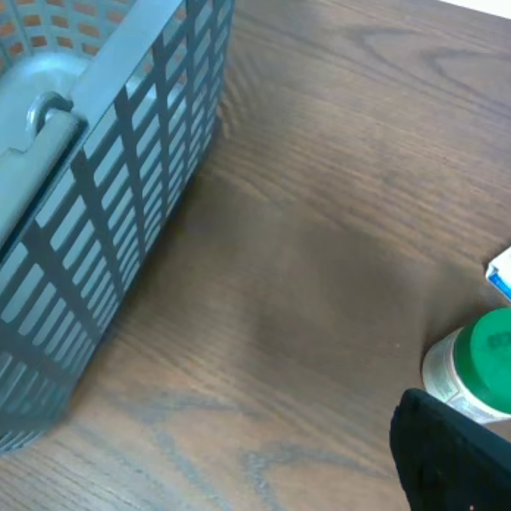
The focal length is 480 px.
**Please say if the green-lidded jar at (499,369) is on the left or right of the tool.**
right

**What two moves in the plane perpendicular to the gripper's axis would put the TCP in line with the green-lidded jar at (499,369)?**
19.4 centimeters to the right, then 12.7 centimeters down

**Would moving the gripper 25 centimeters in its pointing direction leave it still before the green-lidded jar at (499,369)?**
No

